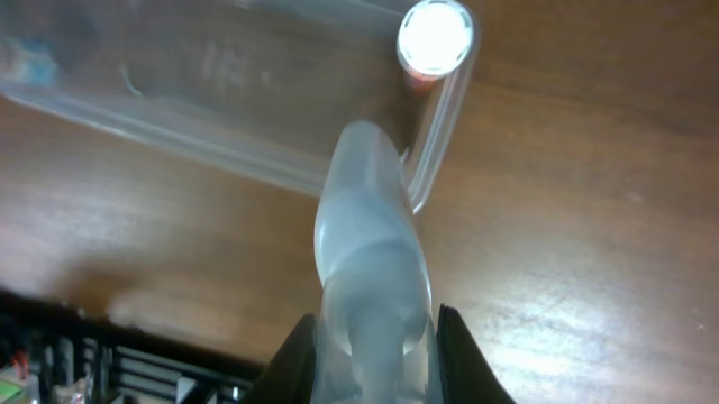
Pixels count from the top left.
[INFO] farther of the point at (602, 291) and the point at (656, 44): the point at (602, 291)
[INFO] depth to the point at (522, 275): 339 mm
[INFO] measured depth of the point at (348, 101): 328 mm
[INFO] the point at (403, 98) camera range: 320 mm
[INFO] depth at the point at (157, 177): 371 mm
